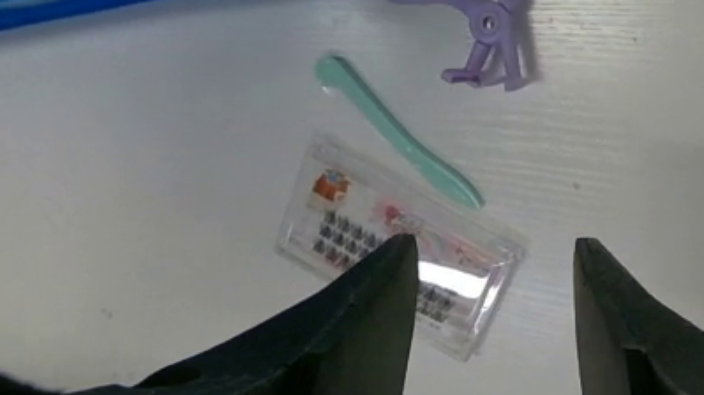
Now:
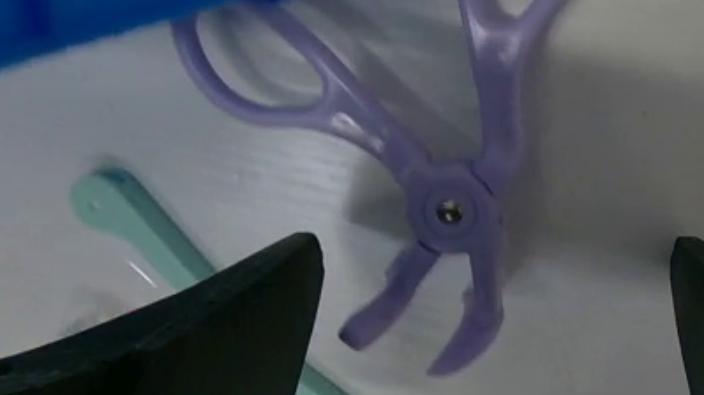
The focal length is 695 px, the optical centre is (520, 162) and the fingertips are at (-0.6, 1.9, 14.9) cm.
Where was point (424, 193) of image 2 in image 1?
[476, 15]
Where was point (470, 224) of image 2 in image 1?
[498, 27]
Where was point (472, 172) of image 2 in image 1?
[497, 1]
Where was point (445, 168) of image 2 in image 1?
[484, 1]
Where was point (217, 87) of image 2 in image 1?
out of view
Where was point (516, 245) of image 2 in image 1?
[527, 52]
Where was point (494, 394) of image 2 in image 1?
[530, 150]
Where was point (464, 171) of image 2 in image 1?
[493, 1]
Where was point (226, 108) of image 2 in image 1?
out of view
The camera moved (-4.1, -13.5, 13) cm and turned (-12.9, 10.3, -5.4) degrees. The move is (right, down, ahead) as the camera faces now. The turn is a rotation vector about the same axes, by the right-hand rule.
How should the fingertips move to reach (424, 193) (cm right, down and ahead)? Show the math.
In image 1: (476, 15)
Lens distortion: small
With the camera's turn undone = (476, 15) rotated by (12.9, -10.3, 5.4) degrees = (362, -177)
Parallax in y = -177 - 193 = -370 px
Pixels from centre = -177 - 162 = -339 px
Depth = (focal length × move down - pixels from centre × move ahead) / parallax = (695 × (-13.5) - (-339) × 13) / (-370) = (-9382.5 - (-4407)) / (-370) = -4975.5 / (-370) = 13.4 cm
Right of the camera = (x - centre x) × depth / focal length = (424 - 520) × 13.4 / 695 = -1.9 cm
Down from the camera = (y - centre y) × depth / focal length = (193 - 162) × 13.4 / 695 = 0.6 cm
Offset = (right, down, depth) - fingertips = (-1.9, 0.6, 13.4) - (-0.6, 1.9, 14.9) = (-1.3, -1.3, -1.5) cm
Between the fingers? no
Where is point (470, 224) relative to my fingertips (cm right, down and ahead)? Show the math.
In image 1: (498, 27)
Lens distortion: small
With the camera's turn undone = (498, 27) rotated by (12.9, -10.3, 5.4) degrees = (386, -159)
Parallax in y = -159 - 224 = -383 px
Pixels from centre = -159 - 162 = -321 px
Depth = (focal length × move down - pixels from centre × move ahead) / parallax = (695 × (-13.5) - (-321) × 13) / (-383) = (-9382.5 - (-4173)) / (-383) = -5209.5 / (-383) = 13.6 cm
Right of the camera = (x - centre x) × depth / focal length = (470 - 520) × 13.6 / 695 = -1.0 cm
Down from the camera = (y - centre y) × depth / focal length = (224 - 162) × 13.6 / 695 = 1.2 cm
Offset = (right, down, depth) - fingertips = (-1.0, 1.2, 13.6) - (-0.6, 1.9, 14.9) = (-0.4, -0.7, -1.3) cm
Between the fingers? maybe
